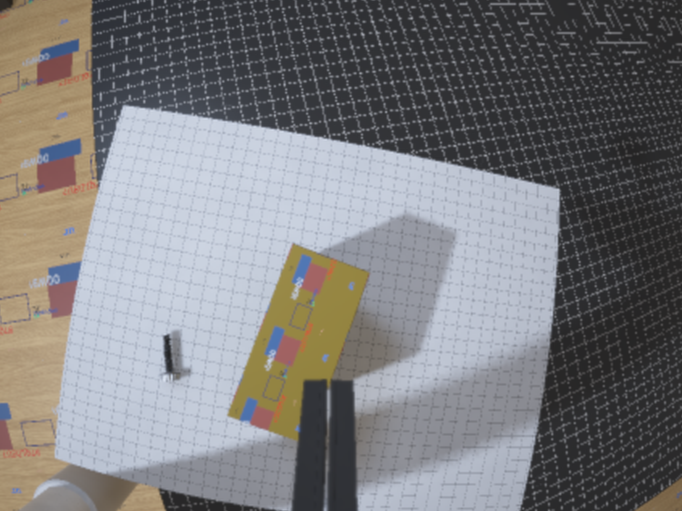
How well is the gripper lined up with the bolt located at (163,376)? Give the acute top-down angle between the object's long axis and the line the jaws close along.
84°

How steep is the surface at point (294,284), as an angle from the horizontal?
0°

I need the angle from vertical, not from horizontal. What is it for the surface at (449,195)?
90°

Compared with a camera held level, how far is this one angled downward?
79°

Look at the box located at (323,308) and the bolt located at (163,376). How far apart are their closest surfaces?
0.066 meters

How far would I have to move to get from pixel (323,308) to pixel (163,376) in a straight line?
0.232 meters

